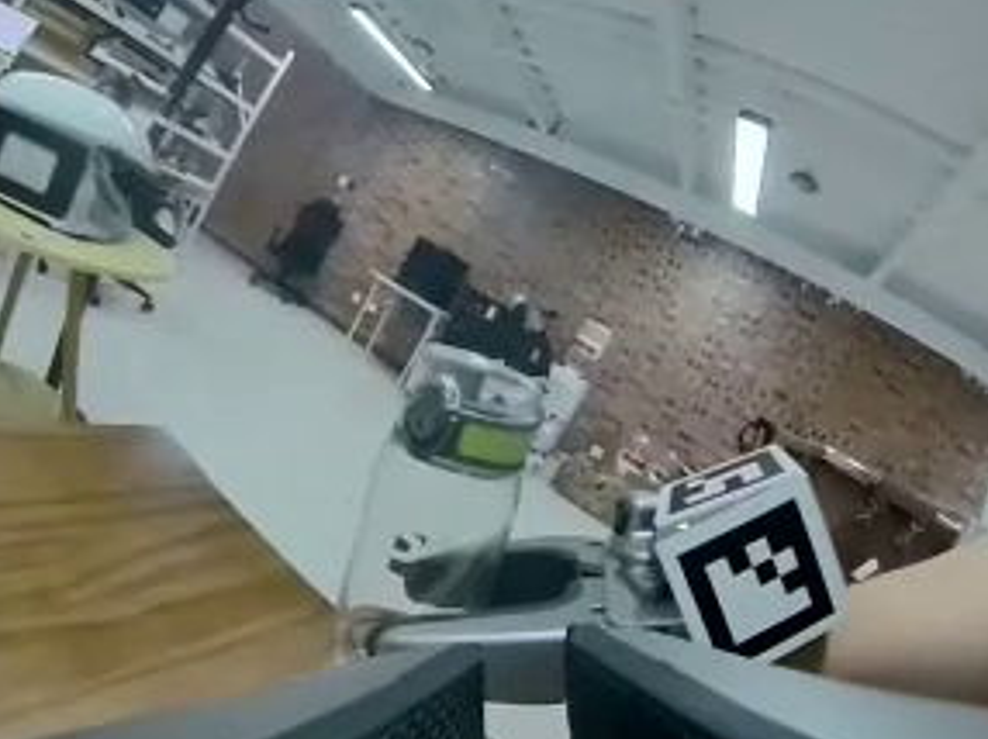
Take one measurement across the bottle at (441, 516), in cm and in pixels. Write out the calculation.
Physical size ≈ 6.6 cm
Opposite edges: (368, 497), (509, 534)
Size in pixels = √((509 - 368)² + (534 - 497)²) = 146 px
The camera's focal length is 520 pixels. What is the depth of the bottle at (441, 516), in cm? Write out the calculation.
Distance = focal length · physical size / size in pixels = 520 · 6.6 / 146 = 23.5 cm
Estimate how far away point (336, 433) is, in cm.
272.9
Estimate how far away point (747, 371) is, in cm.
393.5
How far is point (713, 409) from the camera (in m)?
3.976
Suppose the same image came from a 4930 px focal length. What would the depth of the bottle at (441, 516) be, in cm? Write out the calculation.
Distance = focal length · physical size / size in pixels = 4930 · 6.6 / 146 = 222.9 cm
